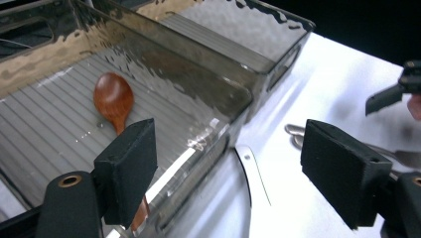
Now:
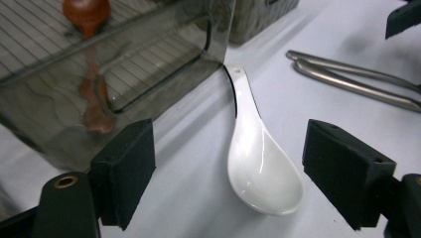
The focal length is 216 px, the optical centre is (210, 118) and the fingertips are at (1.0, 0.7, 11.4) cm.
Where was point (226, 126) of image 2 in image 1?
[243, 213]
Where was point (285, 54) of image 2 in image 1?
[284, 127]
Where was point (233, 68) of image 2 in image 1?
[244, 154]
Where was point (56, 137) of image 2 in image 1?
out of view
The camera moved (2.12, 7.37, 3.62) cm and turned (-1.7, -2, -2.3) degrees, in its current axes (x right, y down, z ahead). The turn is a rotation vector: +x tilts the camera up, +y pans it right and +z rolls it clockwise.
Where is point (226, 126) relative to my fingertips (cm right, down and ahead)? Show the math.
In image 1: (243, 213)
Lens distortion: small
With the camera's turn undone = (243, 213) rotated by (1.7, 2, 2.3) degrees = (247, 207)
Shift in y = 207 - 126 = 81 px
Pixels from centre = 207 - 118 = 89 px
Depth = (focal length × move down - pixels from centre × move ahead) / shift = (216 × 7.37 - 89 × 3.62) / 81 = (1591.92 - 322.18) / 81 = 1269.74 / 81 = 15.7 cm
Right of the camera = (x - centre x) × depth / focal length = (226 - 210) × 15.7 / 216 = 1.2 cm
Down from the camera = (y - centre y) × depth / focal length = (126 - 118) × 15.7 / 216 = 0.6 cm
Offset = (right, down, depth) - fingertips = (1.2, 0.6, 15.7) - (1.0, 0.7, 11.4) = (0.2, -0.1, 4.3) cm
Between the fingers? no
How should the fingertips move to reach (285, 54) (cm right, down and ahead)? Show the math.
In image 1: (284, 127)
Lens distortion: small
With the camera's turn undone = (284, 127) rotated by (1.7, 2, 2.3) degrees = (292, 124)
Shift in y = 124 - 54 = 70 px
Pixels from centre = 124 - 118 = 6 px
Depth = (focal length × move down - pixels from centre × move ahead) / shift = (216 × 7.37 - 6 × 3.62) / 70 = (1591.92 - 21.72) / 70 = 1570.2 / 70 = 22.4 cm
Right of the camera ≈ 7.8 cm
Down from the camera ≈ -6.8 cm
Offset = (right, down, depth) - fingertips = (7.8, -6.8, 22.4) - (1.0, 0.7, 11.4) = (6.8, -7.5, 11.0) cm
Between the fingers? no
